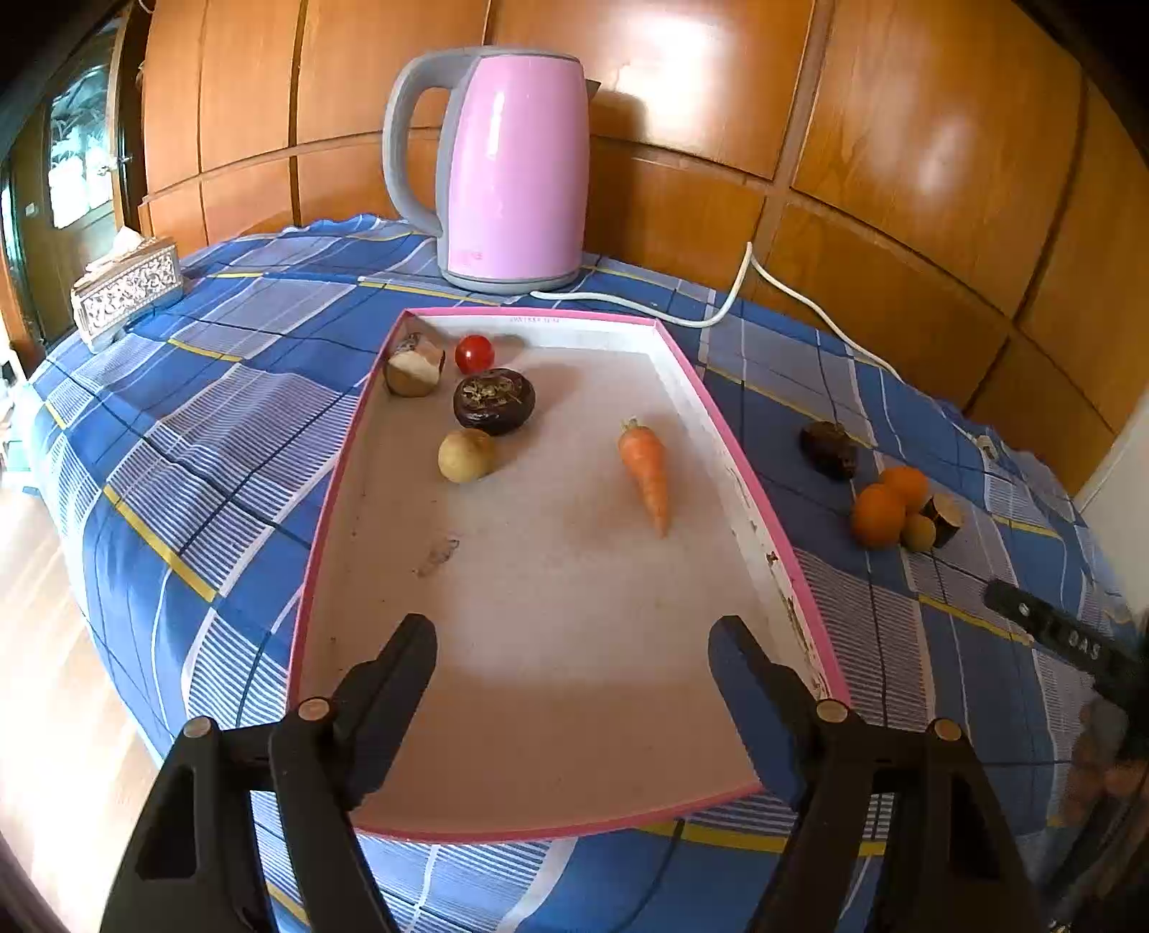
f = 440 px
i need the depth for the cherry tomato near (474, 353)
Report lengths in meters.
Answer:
0.258 m
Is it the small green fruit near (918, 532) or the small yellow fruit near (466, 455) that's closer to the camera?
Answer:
the small yellow fruit
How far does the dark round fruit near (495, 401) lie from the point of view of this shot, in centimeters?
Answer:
21.9 cm
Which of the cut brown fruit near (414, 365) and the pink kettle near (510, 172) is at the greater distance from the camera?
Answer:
the pink kettle
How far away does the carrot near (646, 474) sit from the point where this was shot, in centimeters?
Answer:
20.9 cm
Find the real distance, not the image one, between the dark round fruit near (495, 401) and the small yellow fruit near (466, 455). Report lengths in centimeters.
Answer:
4.2 cm
